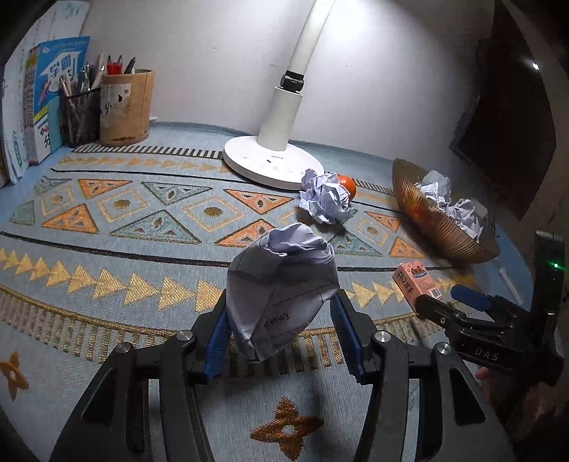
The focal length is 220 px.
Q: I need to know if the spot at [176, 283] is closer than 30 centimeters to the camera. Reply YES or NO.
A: YES
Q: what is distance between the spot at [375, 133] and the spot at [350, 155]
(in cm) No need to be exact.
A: Approx. 8 centimeters
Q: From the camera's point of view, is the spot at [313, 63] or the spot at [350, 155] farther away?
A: The spot at [350, 155]
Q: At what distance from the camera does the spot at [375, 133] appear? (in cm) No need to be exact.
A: Approx. 42 centimeters
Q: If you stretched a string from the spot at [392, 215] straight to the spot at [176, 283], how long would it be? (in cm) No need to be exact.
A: Approx. 33 centimeters
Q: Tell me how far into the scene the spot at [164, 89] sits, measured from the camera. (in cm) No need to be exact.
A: Approx. 29 centimeters
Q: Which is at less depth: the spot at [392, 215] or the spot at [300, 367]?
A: The spot at [300, 367]
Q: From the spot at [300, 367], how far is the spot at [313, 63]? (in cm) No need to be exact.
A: Approx. 44 centimeters
